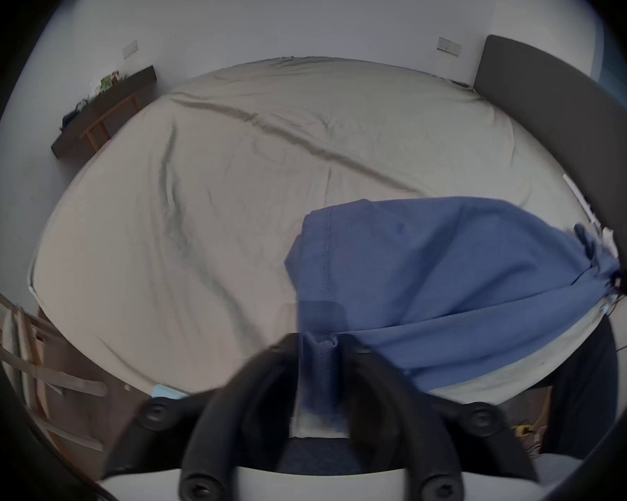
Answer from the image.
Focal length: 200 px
quick q: the point at (433, 98) farther from cam than the point at (182, 228)?
A: No
B: Yes
Answer: B
Need depth of the point at (264, 208) from the camera.
A: 3.7 inches
B: 7.7 inches
Answer: B
Estimate the depth separation of the point at (233, 89) relative to the point at (280, 280).
A: 12.3 inches
B: 20.3 inches
Answer: A
what is distance of the point at (366, 165) to the camera
A: 18.7 inches
B: 8.9 inches
Answer: B
Tell me the distance between the camera and the point at (202, 290).
A: 3.4 inches
B: 6.3 inches
Answer: B
If you measured straight from the point at (202, 290) to the point at (264, 208) with a ruler, what would you get?
A: 3.9 inches
B: 5.9 inches
Answer: A
